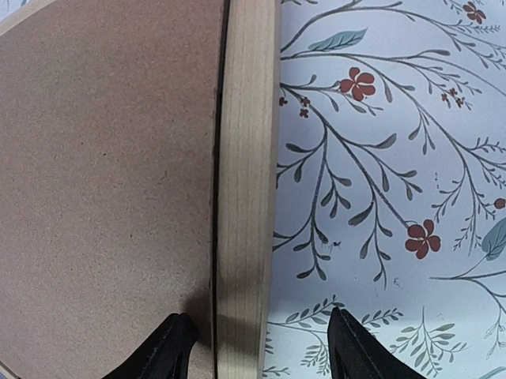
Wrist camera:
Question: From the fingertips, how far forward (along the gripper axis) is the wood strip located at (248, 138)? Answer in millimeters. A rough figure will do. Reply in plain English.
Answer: Estimated 31 millimetres.

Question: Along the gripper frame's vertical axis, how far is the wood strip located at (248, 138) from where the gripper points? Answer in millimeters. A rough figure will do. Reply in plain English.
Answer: 63 millimetres up relative to the gripper axis.

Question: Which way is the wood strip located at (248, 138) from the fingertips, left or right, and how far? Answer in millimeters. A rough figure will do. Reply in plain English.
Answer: 3 millimetres to the left, roughly.

